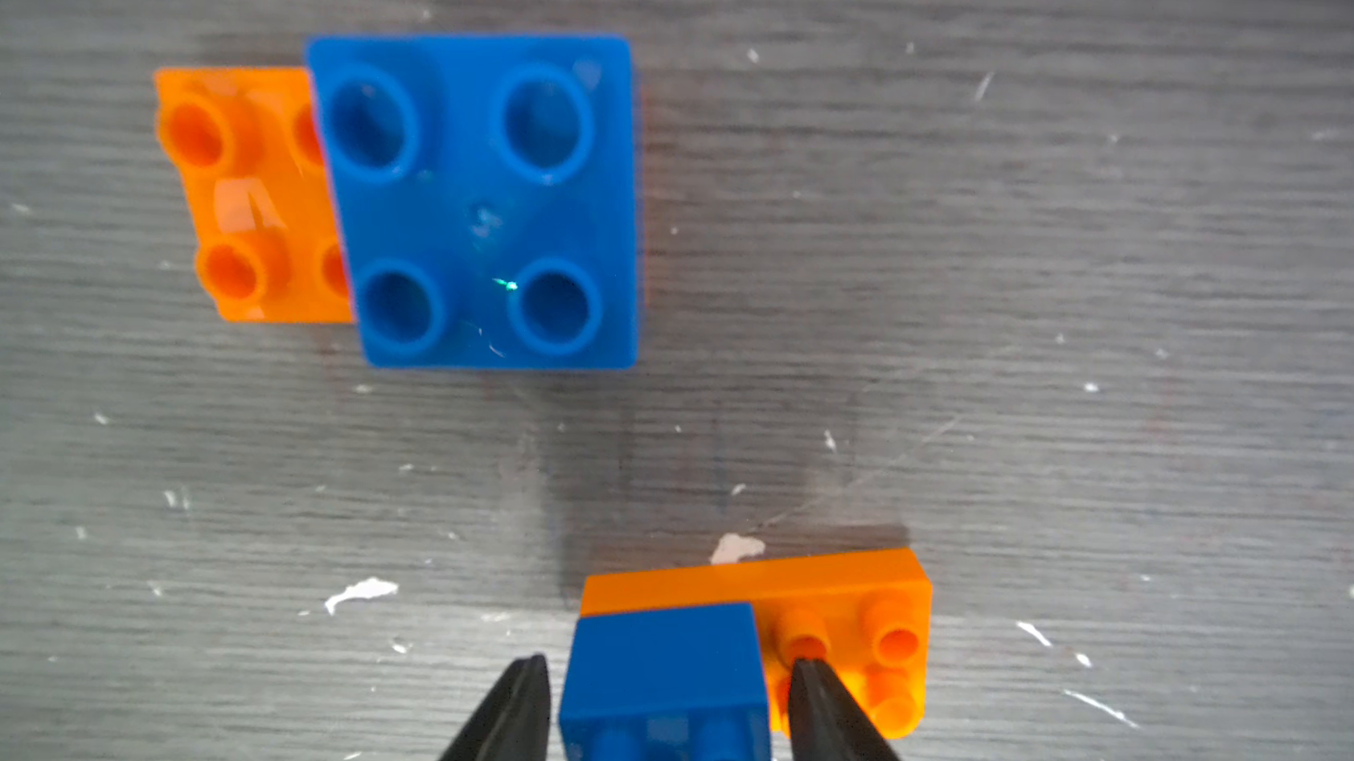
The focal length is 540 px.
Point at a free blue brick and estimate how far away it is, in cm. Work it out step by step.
Position in the image: (662, 716)
Edge pixels: (563, 740), (768, 727)
Size in pixels = √((768 - 563)² + (740 - 727)²) = 205 px
Real size ≈ 3.1 cm
Distance from the camera = focal length · real size / size in pixels = 540 · 3.1 / 205 = 8.2 cm
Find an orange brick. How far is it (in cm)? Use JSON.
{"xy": [233, 123], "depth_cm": 6.6}
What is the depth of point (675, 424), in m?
0.094
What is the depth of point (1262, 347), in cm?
8.8
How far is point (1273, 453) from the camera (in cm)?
9.4
